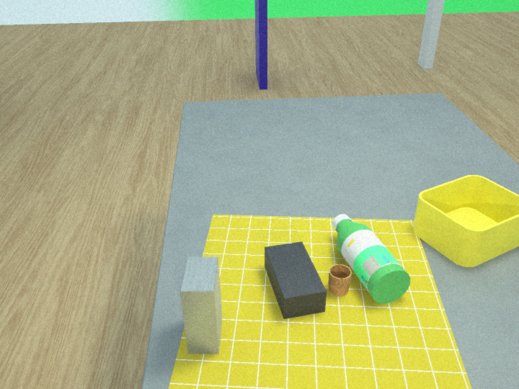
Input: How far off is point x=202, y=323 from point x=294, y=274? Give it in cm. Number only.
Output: 15.8
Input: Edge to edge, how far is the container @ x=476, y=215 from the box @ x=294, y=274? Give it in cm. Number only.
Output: 20.9
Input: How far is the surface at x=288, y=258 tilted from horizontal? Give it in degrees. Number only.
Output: 0
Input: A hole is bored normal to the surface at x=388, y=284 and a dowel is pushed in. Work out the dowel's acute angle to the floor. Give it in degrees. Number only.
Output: 0
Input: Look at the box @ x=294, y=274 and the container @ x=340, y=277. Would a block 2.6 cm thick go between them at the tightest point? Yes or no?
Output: no
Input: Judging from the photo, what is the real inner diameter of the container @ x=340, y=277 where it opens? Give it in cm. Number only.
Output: 2.9
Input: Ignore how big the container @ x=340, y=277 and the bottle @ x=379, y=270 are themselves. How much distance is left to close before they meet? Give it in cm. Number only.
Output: 1.1
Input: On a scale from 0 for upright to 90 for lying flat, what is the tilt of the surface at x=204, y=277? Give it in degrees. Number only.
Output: 90
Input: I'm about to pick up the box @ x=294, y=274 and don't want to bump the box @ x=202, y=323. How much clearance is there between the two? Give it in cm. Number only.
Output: 8.1
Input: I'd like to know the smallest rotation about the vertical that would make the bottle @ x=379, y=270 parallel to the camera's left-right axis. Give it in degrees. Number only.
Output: 73
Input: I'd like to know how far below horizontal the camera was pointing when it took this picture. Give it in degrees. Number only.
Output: 32
